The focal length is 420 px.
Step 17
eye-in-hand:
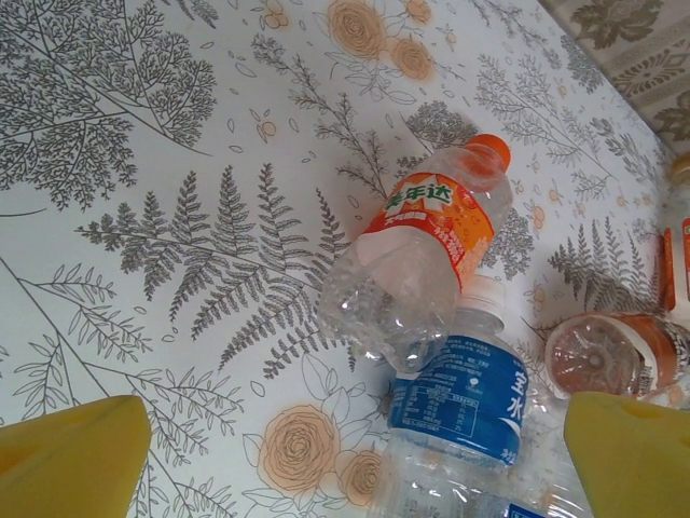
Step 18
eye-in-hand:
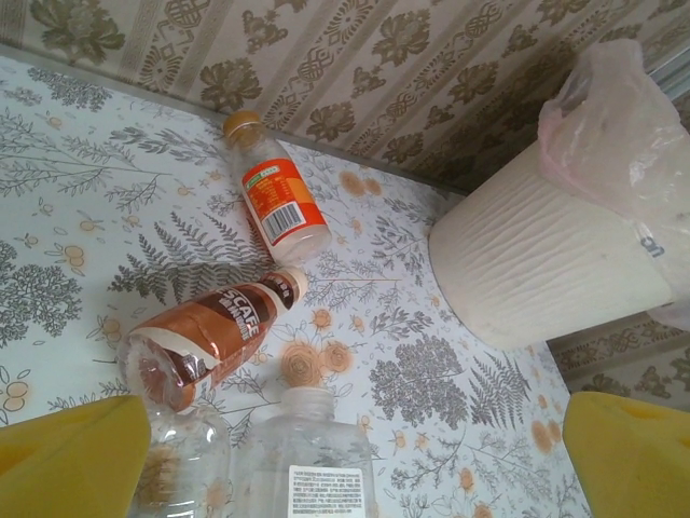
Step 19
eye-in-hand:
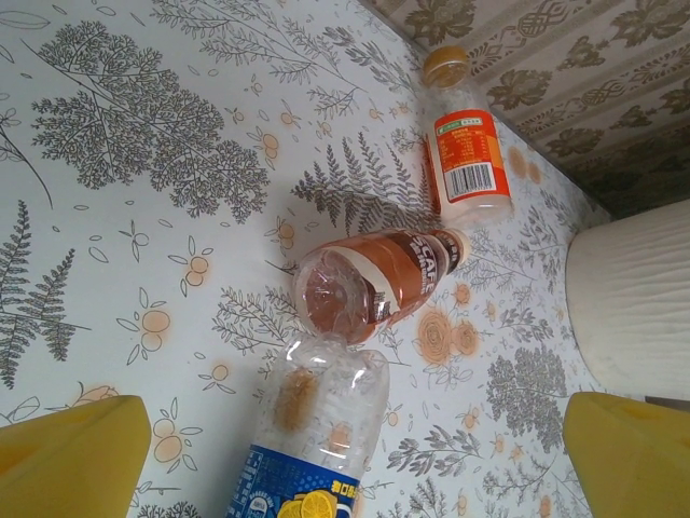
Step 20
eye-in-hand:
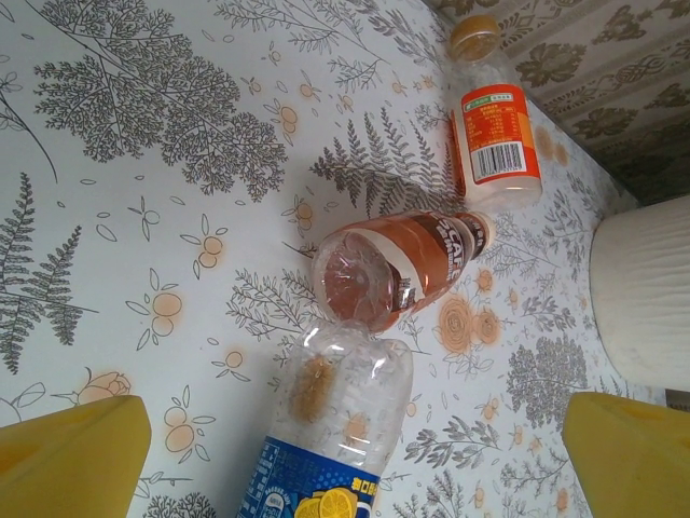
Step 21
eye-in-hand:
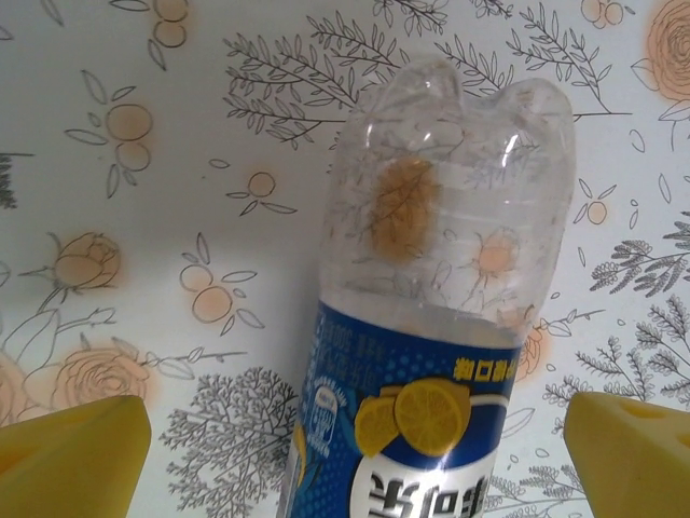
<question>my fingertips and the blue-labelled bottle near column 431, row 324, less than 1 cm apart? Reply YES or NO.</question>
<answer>NO</answer>
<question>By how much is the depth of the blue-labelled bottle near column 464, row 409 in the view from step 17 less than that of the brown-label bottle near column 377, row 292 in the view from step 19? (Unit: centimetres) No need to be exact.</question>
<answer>4 cm</answer>
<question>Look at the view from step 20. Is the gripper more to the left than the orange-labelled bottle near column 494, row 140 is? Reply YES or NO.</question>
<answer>YES</answer>
